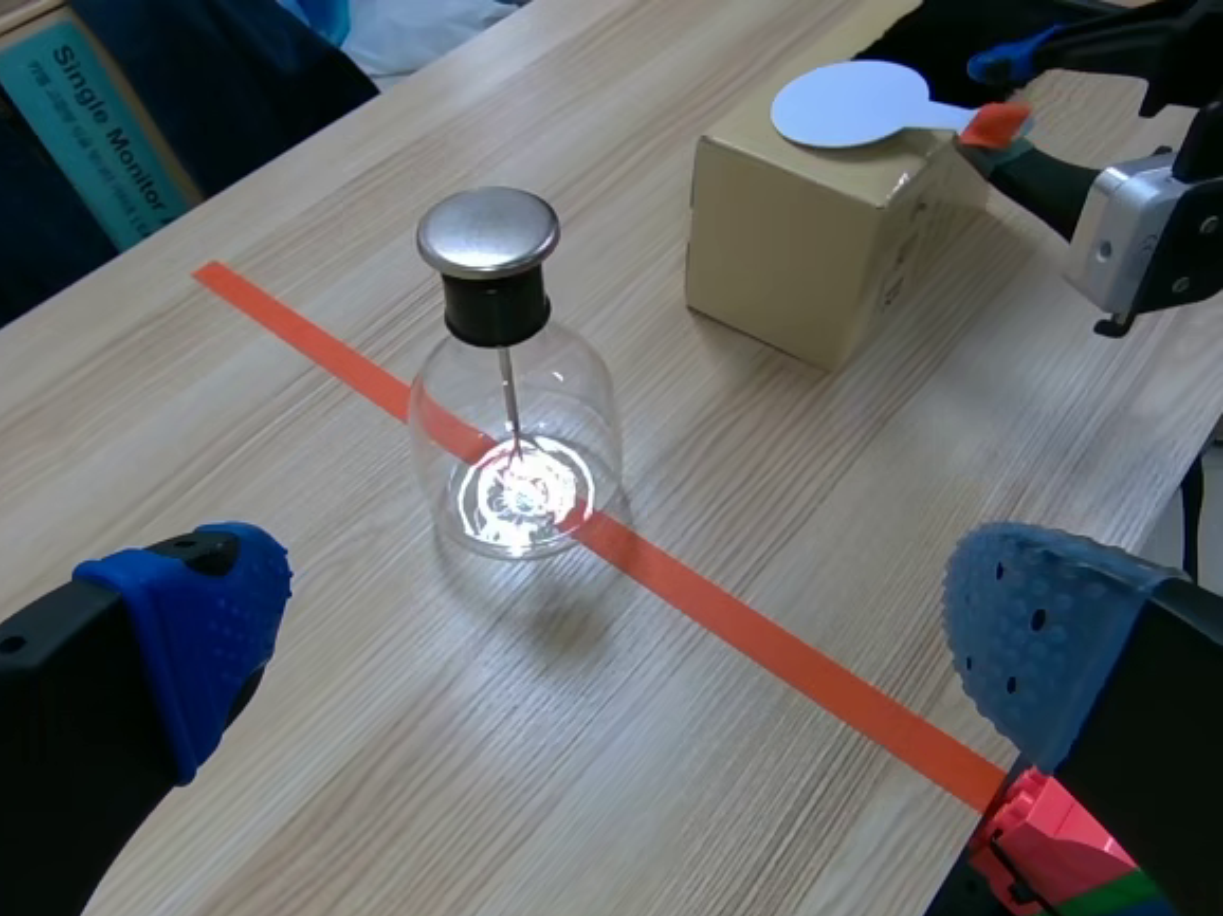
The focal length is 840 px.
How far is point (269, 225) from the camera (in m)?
0.556
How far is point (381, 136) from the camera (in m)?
0.605
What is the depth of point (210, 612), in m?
0.093
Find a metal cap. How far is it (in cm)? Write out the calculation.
Location: (483, 233)
Edges: (417, 245), (557, 222)
Size in the image = √((557 − 417)² + (245 − 222)²) = 142 px
Physical size ≈ 4.8 cm
Depth = focal length × physical size ÷ size in the image = 840 × 4.8 ÷ 142 = 28.4 cm
